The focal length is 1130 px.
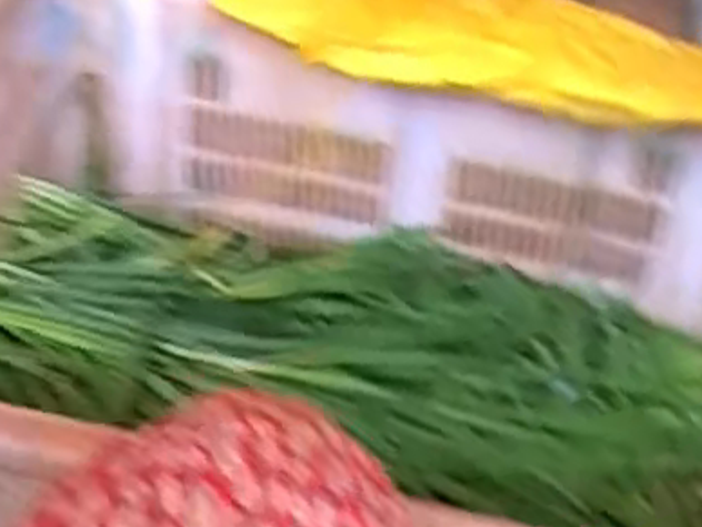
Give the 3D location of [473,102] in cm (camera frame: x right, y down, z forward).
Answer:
(9.1, -12.1, 83.7)

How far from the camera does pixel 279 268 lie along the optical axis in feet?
2.671

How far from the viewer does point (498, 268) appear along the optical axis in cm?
95.5

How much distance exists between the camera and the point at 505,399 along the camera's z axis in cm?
75.2

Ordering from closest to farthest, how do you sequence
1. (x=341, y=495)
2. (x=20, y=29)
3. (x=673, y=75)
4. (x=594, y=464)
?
1. (x=341, y=495)
2. (x=594, y=464)
3. (x=673, y=75)
4. (x=20, y=29)

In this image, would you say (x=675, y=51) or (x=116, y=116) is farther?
(x=116, y=116)

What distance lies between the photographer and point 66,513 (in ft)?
1.323

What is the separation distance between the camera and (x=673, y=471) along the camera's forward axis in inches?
29.36

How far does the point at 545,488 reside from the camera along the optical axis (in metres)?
0.715

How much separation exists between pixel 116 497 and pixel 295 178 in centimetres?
56.5

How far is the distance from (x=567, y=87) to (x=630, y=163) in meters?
0.093

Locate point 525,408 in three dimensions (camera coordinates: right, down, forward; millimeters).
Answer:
(116, 96, 753)

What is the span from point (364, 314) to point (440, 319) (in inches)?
2.57

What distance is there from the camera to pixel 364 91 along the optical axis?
0.856 meters

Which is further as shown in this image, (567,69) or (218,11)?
(218,11)

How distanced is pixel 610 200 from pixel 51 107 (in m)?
0.464

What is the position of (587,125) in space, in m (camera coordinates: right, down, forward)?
(0.175, -0.102, 0.826)

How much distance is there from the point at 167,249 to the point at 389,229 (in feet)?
0.623

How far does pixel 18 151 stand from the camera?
967 mm

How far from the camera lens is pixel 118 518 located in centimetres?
39.5

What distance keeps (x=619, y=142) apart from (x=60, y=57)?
449mm

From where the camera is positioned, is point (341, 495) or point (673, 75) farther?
point (673, 75)

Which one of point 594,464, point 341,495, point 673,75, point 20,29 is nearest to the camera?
point 341,495
